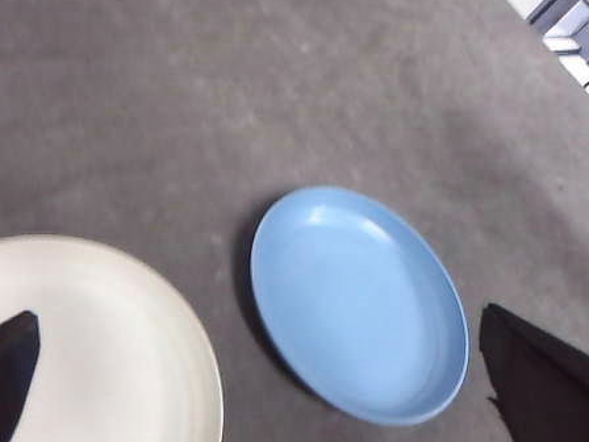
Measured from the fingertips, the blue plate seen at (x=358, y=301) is 0.39 meters away.
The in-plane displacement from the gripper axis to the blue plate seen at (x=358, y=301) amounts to 0.08 meters to the right and 0.20 meters down.
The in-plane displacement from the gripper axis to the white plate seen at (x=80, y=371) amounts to 0.11 meters to the left and 0.17 meters down.
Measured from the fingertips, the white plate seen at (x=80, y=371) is 0.28 meters away.
